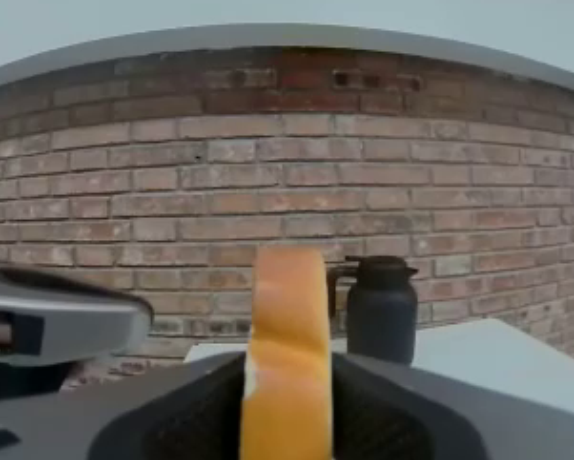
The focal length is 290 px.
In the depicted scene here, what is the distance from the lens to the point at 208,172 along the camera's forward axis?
62.6 cm

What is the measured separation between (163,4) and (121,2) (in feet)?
0.32

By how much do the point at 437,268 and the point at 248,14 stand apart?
0.70 meters

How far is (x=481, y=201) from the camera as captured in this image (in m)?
0.65

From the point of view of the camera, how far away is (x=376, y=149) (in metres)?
0.63

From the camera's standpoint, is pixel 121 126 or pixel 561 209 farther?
pixel 561 209

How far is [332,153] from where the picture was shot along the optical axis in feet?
2.07

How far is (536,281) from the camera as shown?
679 mm

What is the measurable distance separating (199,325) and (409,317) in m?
0.47

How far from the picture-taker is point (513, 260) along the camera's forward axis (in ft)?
2.19

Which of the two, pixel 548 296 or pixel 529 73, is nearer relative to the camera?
pixel 529 73

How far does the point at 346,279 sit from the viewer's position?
65.5 cm

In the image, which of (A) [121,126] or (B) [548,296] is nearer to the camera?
(A) [121,126]

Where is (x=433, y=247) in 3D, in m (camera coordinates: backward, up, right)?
(-0.656, -0.045, 0.359)

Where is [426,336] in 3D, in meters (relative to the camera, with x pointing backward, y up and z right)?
(-0.627, -0.259, 0.330)

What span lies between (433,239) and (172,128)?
672 mm

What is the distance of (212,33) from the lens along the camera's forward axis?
0.49m

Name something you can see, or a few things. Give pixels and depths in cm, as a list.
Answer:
- bread [285,441]: 8.3 cm
